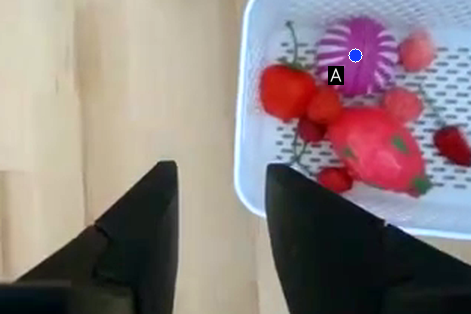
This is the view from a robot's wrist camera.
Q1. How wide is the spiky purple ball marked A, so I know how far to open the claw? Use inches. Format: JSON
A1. {"answer_in": 2.1}

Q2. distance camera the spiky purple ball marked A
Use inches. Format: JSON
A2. {"answer_in": 13.2}

